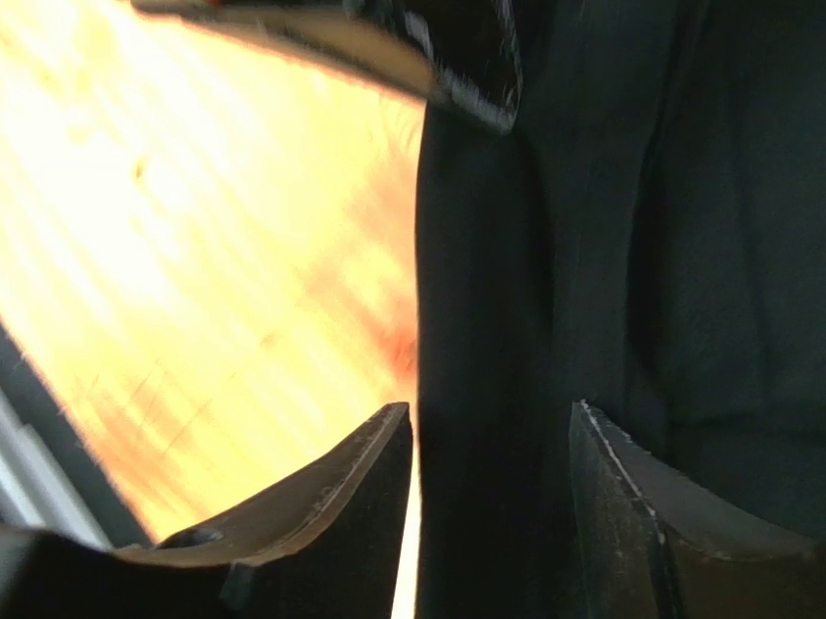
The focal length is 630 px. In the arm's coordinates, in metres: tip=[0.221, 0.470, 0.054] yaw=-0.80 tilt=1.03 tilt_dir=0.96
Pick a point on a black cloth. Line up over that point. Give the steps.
Black cloth: pixel (815, 221)
Where the gripper would land: (524, 423)
Error right in the picture ≈ 0.078 m
Error up in the picture ≈ 0.050 m
Picture right, in the arm's axes = (cos(yaw), sin(yaw)) = (cos(-0.80), sin(-0.80)) = (0.697, -0.717)
Picture up, in the arm's axes = (-sin(yaw), cos(yaw)) = (0.717, 0.697)
Move = error right · picture right + error up · picture up = 0.078 · (0.697, -0.717) + 0.050 · (0.717, 0.697) = (0.090, -0.021) m
Goal = tip + move = (0.221, 0.470) + (0.090, -0.021) = (0.311, 0.449) m
Distance to move = √(0.090² + (-0.021)²) = 0.092 m
Lined up already (within 0.02 m)? 0.092 ≥ 0.02, so no
